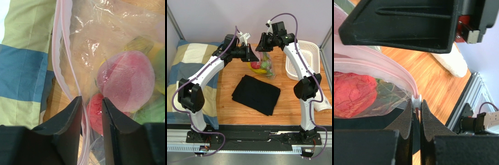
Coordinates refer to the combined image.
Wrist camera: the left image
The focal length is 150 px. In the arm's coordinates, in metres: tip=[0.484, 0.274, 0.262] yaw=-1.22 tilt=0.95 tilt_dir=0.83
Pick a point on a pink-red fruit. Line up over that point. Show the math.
Pink-red fruit: at (127, 79)
Where the gripper would land: (147, 81)
Gap right in the image ≈ 0.026 m, after correcting for the viewing angle (in raw pixels, the point is left of the landing spot)
Gap up in the image ≈ 0.019 m
Image right, in the arm's axes = (cos(yaw), sin(yaw)) = (cos(-1.22), sin(-1.22)) = (0.344, -0.939)
Image up, in the arm's axes = (-sin(yaw), cos(yaw)) = (0.939, 0.344)
Move = gap right · image right + gap up · image up = 0.026 · (0.344, -0.939) + 0.019 · (0.939, 0.344) = (0.027, -0.018) m
New position = tip + move = (0.484, 0.274) + (0.027, -0.018) = (0.511, 0.256) m
Distance to move = √(0.027² + (-0.018)²) = 0.032 m
Lined up already (within 0.02 m)? 0.032 ≥ 0.02, so no
